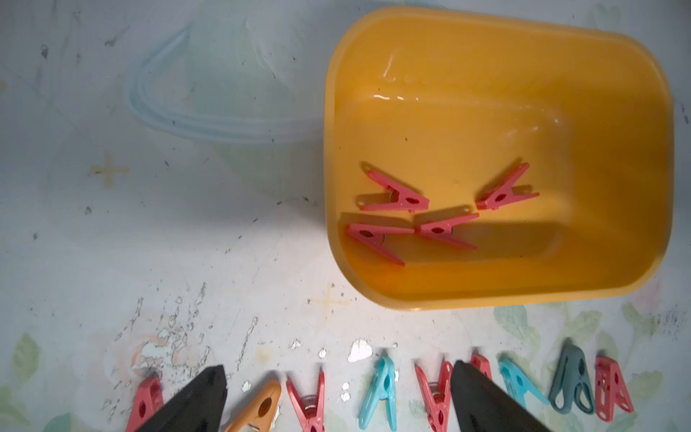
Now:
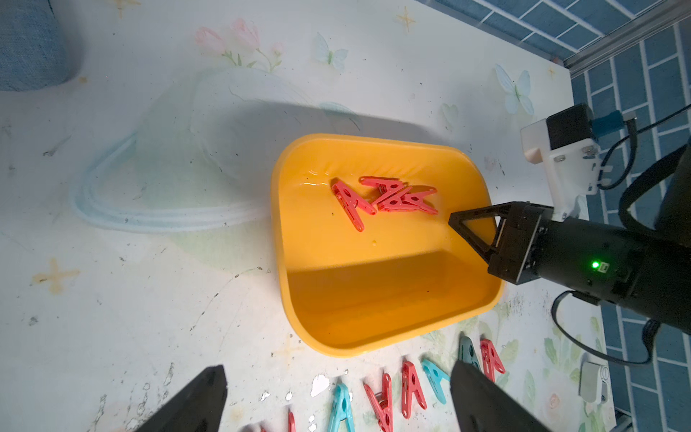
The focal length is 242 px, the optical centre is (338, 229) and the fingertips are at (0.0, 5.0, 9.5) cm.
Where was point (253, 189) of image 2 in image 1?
[310, 103]
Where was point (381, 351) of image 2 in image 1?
[444, 333]
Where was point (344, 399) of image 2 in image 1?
[387, 376]
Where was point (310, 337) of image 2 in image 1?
[358, 281]
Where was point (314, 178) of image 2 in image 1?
[388, 89]
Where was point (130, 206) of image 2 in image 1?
[178, 107]
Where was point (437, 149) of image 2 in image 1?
[592, 38]
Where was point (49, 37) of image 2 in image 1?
out of view
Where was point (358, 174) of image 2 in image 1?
[450, 86]
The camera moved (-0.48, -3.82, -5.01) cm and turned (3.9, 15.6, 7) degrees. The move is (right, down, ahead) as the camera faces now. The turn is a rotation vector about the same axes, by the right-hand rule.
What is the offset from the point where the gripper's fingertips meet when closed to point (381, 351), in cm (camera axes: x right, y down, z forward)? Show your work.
Same point in image 1: (444, 333)
Lens distortion: small, but non-square pixels can throw off triangulation
Estimated depth ≈ 28.0 cm
Right of the camera ≈ 5.0 cm
Down from the camera ≈ 13.1 cm
Offset = (right, down, depth) - fingertips = (5.0, 13.1, 28.0) - (0.0, 5.0, 9.5) = (5.0, 8.1, 18.5) cm
Would the fingertips close on that exact spot? no
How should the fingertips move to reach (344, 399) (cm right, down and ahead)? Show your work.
Same point in image 1: (387, 376)
Lens distortion: small
With the camera's turn undone = (387, 376) rotated by (-3.9, -15.6, -7) degrees = (340, 392)
Shift in y = 392 - 399 = -7 px, too small to triangulate
Estimated depth ≈ 24.7 cm
Right of the camera ≈ 0.7 cm
Down from the camera ≈ 16.2 cm
Offset = (right, down, depth) - fingertips = (0.7, 16.2, 24.7) - (0.0, 5.0, 9.5) = (0.7, 11.2, 15.2) cm
Would the fingertips close on that exact spot? no
